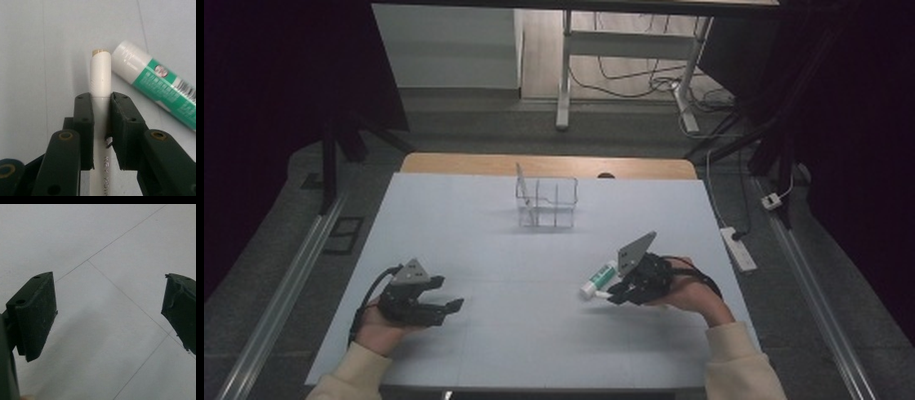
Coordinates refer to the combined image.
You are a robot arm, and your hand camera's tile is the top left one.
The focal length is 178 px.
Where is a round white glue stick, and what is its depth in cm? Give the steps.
Position in the image: (175, 91)
Edge pixels: (161, 107), (182, 78)
Size in the image = √((182 - 161)² + (107 - 78)²) = 36 px
Actual size ≈ 2.5 cm
Depth = focal length × actual size / size in the image = 178 × 2.5 / 36 = 12.4 cm
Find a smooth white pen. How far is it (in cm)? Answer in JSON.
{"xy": [100, 78], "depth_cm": 9.6}
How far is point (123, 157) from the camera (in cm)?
7.6
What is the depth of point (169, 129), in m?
0.143
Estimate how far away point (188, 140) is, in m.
0.140
